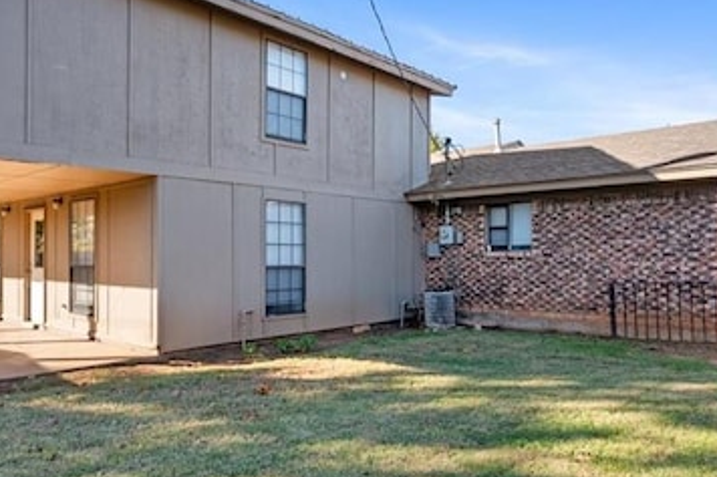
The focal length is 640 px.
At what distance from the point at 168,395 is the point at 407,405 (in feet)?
8.00

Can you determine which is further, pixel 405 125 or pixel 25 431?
pixel 405 125

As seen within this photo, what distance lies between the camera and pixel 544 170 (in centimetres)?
1304

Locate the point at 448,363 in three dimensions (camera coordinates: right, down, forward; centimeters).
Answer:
(116, 164, 847)

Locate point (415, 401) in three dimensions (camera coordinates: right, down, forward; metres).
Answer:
(0.54, 1.57, 6.18)

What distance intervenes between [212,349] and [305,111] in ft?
15.1

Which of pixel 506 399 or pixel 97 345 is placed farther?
pixel 97 345

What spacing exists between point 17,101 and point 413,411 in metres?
5.88

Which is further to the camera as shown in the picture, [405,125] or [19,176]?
[405,125]

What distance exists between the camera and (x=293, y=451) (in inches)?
178

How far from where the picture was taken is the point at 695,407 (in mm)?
5993

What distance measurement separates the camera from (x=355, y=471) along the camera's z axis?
414 cm

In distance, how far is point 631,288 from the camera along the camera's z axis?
37.9ft

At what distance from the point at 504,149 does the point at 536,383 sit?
1132 cm

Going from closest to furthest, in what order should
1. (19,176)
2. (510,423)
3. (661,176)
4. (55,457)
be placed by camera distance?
(55,457) → (510,423) → (19,176) → (661,176)

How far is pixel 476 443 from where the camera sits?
477 centimetres

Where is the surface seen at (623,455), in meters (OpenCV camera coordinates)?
(1.82, 1.51, 4.54)

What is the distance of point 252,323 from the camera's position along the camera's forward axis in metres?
10.4

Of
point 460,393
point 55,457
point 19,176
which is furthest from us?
point 19,176

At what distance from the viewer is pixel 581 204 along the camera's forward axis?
12.1 metres

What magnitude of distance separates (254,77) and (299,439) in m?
7.21

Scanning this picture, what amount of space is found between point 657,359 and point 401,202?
635 centimetres

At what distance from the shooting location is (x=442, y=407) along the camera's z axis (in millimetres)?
5933
